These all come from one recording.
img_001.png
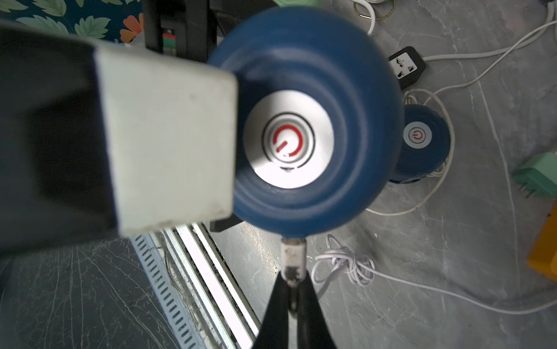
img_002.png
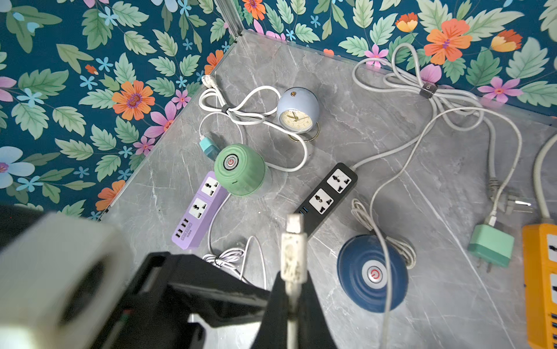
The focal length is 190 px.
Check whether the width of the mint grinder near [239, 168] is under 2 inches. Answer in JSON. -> {"value": false}
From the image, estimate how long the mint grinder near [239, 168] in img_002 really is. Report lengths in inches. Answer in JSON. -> {"value_in": 4.7}
